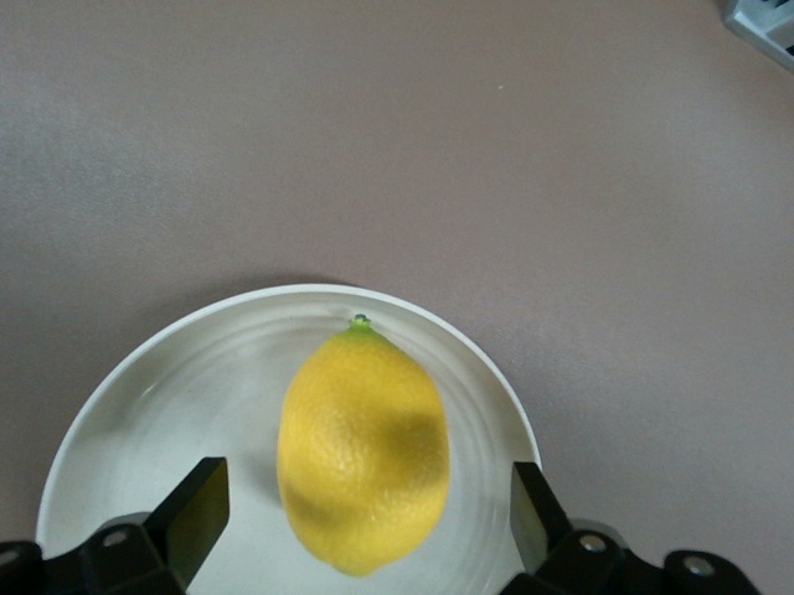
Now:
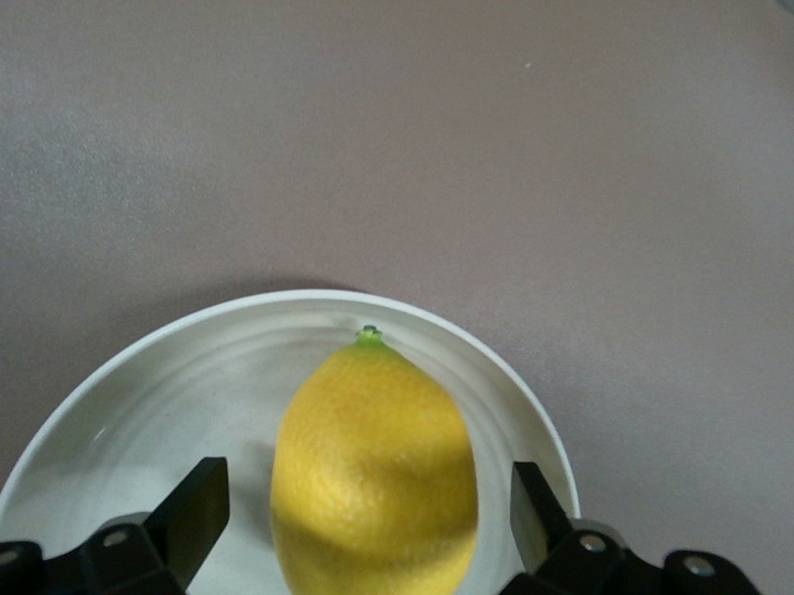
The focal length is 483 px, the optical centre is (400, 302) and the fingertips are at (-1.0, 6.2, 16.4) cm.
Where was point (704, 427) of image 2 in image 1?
[661, 406]
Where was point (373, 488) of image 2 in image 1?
[359, 443]
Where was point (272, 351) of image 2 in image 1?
[277, 337]
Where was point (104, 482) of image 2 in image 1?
[137, 447]
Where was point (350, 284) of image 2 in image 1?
[345, 279]
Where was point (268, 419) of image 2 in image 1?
[276, 395]
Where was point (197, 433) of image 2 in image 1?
[215, 406]
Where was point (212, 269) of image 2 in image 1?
[226, 267]
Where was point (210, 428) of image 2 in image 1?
[225, 402]
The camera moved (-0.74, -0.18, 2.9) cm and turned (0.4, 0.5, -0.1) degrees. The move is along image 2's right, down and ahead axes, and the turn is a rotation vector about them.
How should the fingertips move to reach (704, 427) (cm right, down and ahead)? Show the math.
Match in image 1: (661, 406)
Lens distortion: small
With the camera's turn undone = (661, 406) rotated by (-0.4, -0.5, 0.1) degrees = (656, 409)
Shift in x = 656 - 704 = -48 px
Pixels from centre = 656 - 400 = 256 px
Depth = (focal length * move right - pixels from centre * move ahead) / shift = (483 * (-0.74) - 256 * 2.9) / (-48) = (-357.42 - 742.4) / (-48) = -1099.82 / (-48) = 22.9 cm
Right of the camera ≈ 14.6 cm
Down from the camera ≈ 6.0 cm
Offset = (right, down, depth) - fingertips = (14.6, 6.0, 22.9) - (-1.0, 6.2, 16.4) = (15.6, -0.2, 6.5) cm
If I closed now, would that point be between the fingertips? no
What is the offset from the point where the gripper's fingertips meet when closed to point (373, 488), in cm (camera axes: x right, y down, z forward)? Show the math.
Match in image 1: (359, 443)
Lens distortion: small
With the camera's turn undone = (359, 443) rotated by (-0.4, -0.5, 0.1) degrees = (354, 447)
Shift in y = 447 - 488 = -41 px
Pixels from centre = 447 - 302 = 145 px
Depth = (focal length * move down - pixels from centre * move ahead) / shift = (483 * (-0.18) - 145 * 2.9) / (-41) = (-86.94 - 420.5) / (-41) = -507.44 / (-41) = 12.4 cm
Right of the camera = (x - centre x) * depth / focal length = (373 - 400) * 12.4 / 483 = -0.7 cm
Down from the camera = (y - centre y) * depth / focal length = (488 - 302) * 12.4 / 483 = 4.8 cm
Offset = (right, down, depth) - fingertips = (-0.7, 4.8, 12.4) - (-1.0, 6.2, 16.4) = (0.3, -1.4, -4.0) cm
If I closed now, would that point be between the fingertips? maybe
